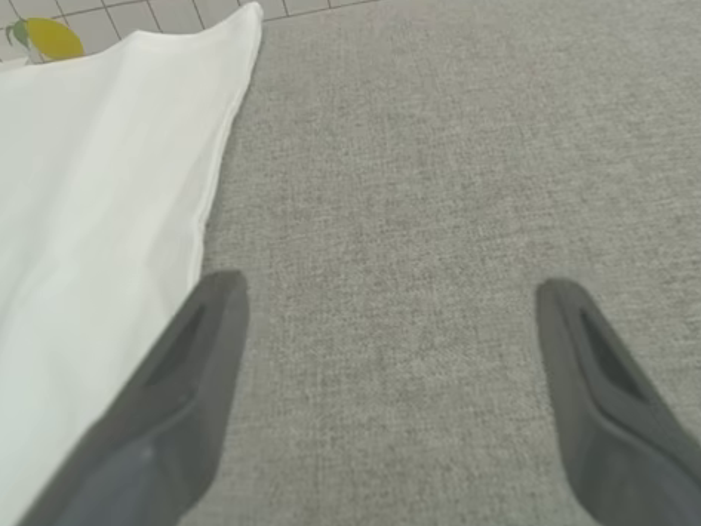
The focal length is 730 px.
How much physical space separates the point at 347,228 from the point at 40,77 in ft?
0.57

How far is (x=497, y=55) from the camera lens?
23.5 cm

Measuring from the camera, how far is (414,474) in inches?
5.55

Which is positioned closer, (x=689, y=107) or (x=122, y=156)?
(x=689, y=107)

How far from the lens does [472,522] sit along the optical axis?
133 millimetres

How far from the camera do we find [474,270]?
17.2cm

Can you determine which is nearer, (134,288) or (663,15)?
(134,288)

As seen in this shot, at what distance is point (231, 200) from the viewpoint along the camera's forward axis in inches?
8.16

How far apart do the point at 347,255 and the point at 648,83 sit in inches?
4.24

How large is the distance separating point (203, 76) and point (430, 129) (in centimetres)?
9.8

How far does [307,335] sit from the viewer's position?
6.58 inches

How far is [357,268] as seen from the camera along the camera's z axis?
0.18m

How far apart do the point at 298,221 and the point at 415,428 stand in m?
0.07

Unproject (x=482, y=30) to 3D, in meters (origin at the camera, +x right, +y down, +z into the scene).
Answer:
(0.046, -0.081, 0.249)

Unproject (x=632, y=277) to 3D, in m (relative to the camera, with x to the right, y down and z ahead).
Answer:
(0.064, 0.003, 0.164)

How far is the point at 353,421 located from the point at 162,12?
70.0cm

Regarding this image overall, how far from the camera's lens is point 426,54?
0.24m

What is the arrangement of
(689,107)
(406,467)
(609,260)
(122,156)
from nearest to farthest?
(406,467), (609,260), (689,107), (122,156)

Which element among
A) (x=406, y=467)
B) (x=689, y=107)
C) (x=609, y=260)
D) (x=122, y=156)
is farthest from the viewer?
(x=122, y=156)

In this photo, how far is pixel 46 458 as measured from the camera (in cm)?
15.9

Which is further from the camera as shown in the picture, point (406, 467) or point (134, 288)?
point (134, 288)

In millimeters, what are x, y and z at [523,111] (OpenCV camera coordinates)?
(51, -45, 212)

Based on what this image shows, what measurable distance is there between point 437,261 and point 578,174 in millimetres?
47
